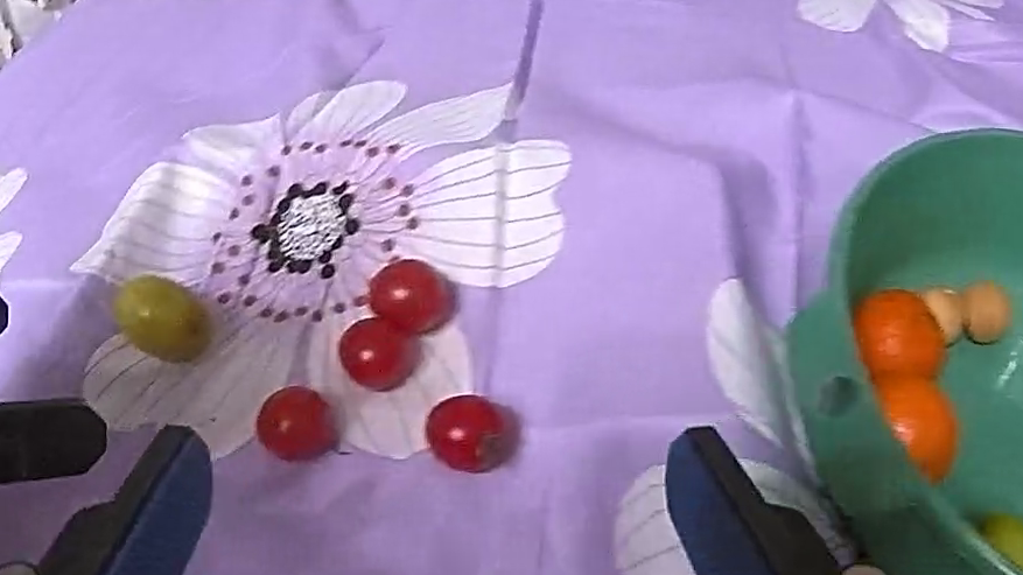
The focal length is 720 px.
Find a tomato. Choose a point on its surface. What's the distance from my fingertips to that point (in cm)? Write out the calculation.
Where the fingertips would meet: at (453, 446), depth ≈ 12.9 cm
Tomato: at (414, 294), depth ≈ 28.6 cm
Forward = object depth - fingertip depth = 28.6 - 12.9 = 15.7 cm
Right of the fingertips ≈ -1.4 cm
Down from the fingertips ≈ -1.9 cm
Distance = √(forward² + right² + down²) = √(15.7² + (-1.4)² + (-1.9)²) = 15.9 cm
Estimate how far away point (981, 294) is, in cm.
23.8
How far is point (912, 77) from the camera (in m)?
0.355
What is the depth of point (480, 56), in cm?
43.2
